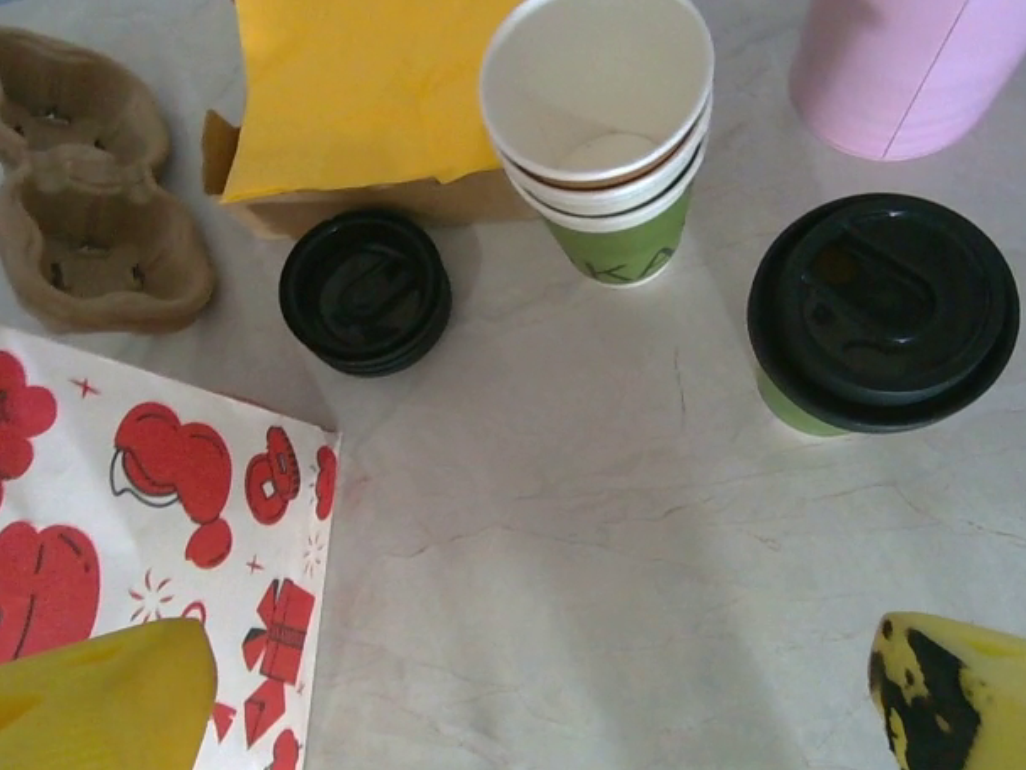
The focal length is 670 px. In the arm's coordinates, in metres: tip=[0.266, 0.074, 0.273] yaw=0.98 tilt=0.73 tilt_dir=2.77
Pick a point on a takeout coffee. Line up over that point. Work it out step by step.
Takeout coffee: pixel (883, 314)
Spot straight below the gripper: (635, 589)
Error right in the image ≈ 0.096 m
Error up in the image ≈ 0.094 m
Image right, in the arm's axes = (cos(yaw), sin(yaw)) = (cos(0.98), sin(0.98)) = (0.557, 0.830)
Image up, in the arm's axes = (-sin(yaw), cos(yaw)) = (-0.830, 0.557)
Move = error right · image right + error up · image up = 0.096 · (0.557, 0.830) + 0.094 · (-0.830, 0.557) = (-0.025, 0.132) m
Target = tip + move = (0.266, 0.074) + (-0.025, 0.132) = (0.241, 0.206) m
Distance to move = √((-0.025)² + 0.132²) = 0.134 m
Already lined up (within 0.02 m)? 0.134 ≥ 0.02, so no
